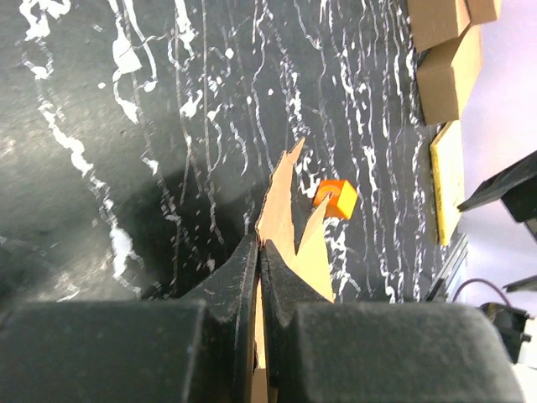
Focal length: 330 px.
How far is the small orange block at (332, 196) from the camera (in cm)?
33.0
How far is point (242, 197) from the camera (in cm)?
25.7
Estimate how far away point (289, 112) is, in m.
0.29
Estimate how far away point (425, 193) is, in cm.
57.7
